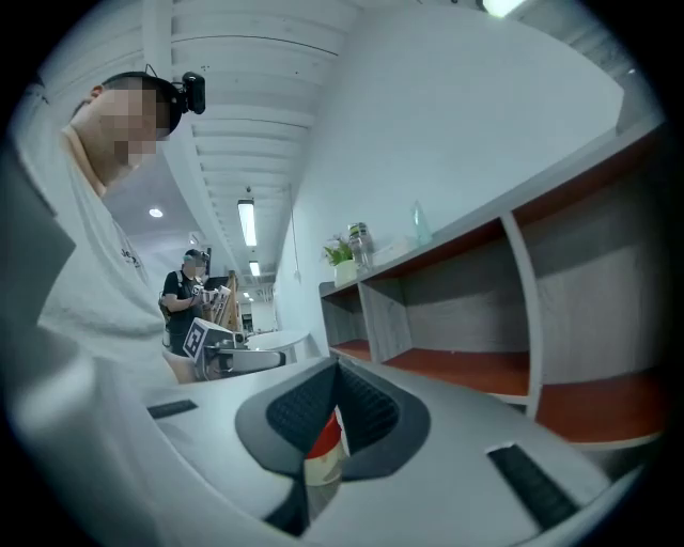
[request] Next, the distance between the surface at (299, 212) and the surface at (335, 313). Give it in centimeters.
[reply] 117
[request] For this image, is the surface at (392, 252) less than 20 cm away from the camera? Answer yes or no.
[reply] No.
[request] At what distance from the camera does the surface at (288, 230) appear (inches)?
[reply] 80
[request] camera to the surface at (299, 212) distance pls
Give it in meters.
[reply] 1.47
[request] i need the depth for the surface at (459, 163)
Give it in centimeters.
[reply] 26
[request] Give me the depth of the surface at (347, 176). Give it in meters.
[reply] 0.66
